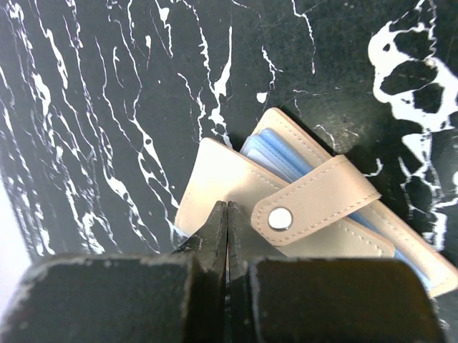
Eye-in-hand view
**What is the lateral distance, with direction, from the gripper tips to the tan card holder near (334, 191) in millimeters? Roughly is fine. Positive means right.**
42

